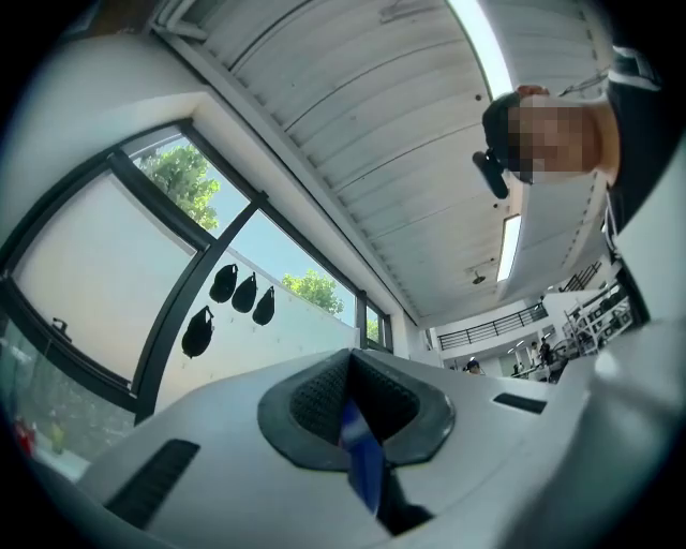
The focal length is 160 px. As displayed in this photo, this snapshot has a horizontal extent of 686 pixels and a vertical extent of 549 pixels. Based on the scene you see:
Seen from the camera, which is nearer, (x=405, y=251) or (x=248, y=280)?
(x=248, y=280)

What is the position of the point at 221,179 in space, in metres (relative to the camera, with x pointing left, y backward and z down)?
(0.949, -0.943, -0.701)

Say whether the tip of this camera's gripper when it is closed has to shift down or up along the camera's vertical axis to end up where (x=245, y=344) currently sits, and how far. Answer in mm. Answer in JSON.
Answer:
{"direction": "down", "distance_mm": 373}

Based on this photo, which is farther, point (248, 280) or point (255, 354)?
point (248, 280)

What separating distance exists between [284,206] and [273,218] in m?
0.140

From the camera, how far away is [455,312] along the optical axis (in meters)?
3.172

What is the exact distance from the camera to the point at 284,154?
41.71 inches

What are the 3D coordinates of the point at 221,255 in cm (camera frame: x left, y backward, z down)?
(70.3, -77.2, -9.2)

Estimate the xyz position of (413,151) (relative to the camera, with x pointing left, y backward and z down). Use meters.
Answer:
(-0.568, -1.147, -1.037)

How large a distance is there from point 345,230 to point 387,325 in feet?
6.236

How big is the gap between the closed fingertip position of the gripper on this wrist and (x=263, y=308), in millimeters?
1071

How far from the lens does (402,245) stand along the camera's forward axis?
1976 mm

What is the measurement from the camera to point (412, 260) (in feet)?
7.094

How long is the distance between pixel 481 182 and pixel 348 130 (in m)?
1.381

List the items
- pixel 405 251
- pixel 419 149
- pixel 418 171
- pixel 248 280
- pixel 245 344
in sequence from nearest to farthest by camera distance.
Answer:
pixel 245 344
pixel 248 280
pixel 419 149
pixel 418 171
pixel 405 251

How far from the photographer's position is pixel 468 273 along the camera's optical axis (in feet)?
7.589

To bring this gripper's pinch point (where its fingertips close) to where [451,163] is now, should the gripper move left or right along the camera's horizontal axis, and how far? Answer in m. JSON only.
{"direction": "right", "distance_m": 0.946}

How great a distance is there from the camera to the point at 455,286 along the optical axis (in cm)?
259.4

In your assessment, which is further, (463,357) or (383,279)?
(463,357)

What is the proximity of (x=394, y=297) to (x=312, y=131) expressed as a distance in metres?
2.416

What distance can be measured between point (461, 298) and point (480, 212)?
2.057m

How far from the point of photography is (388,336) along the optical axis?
258.4 cm

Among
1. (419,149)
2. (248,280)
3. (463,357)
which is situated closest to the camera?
(248,280)

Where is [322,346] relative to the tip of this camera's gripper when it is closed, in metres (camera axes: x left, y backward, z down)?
(0.227, -1.228, 0.603)

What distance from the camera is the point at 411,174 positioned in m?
1.306

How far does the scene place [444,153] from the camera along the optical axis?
1112 millimetres

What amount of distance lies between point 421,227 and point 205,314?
2.065 meters
